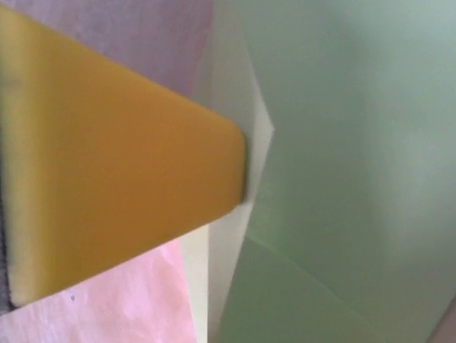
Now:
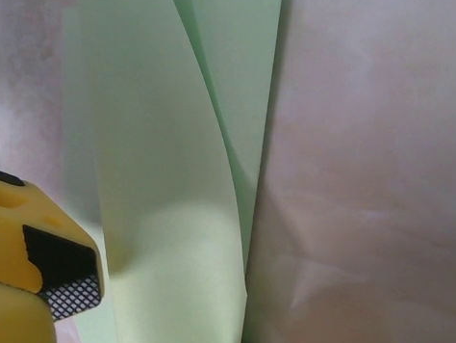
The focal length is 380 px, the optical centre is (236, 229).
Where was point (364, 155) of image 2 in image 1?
out of view
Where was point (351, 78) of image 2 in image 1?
out of view
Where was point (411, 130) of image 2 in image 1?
out of view
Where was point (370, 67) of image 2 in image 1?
out of view
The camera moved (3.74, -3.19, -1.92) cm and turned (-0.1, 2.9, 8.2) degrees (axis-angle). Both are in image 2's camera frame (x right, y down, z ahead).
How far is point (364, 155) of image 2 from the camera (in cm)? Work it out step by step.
Match in image 1: out of view, so can't triangulate
Depth by eye ≈ 6.9 cm
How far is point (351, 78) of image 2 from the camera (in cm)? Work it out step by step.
Match in image 1: out of view, so can't triangulate
Depth by eye ≈ 6.8 cm
